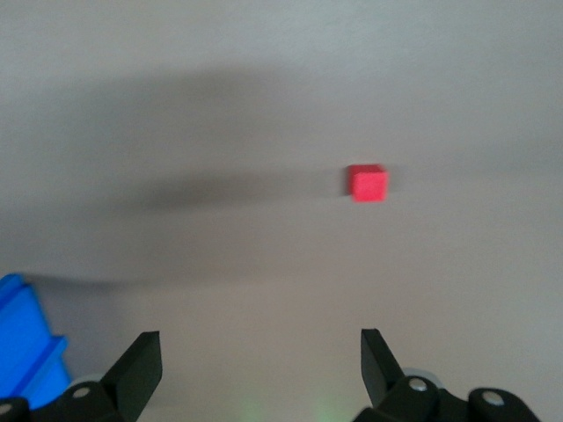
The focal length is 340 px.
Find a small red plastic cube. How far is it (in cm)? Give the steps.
Pixel: (368, 178)
Edges: (368, 164), (368, 201)
Apparent span = 201 - 164 = 37 px
True span ≈ 4.4 cm
Depth = focal length · true span / apparent span = 340 · 4.4 / 37 = 40.4 cm
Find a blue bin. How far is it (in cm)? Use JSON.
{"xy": [33, 374], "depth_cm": 45.1}
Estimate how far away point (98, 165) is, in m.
0.400
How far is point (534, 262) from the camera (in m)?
0.469
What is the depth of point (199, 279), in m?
0.471
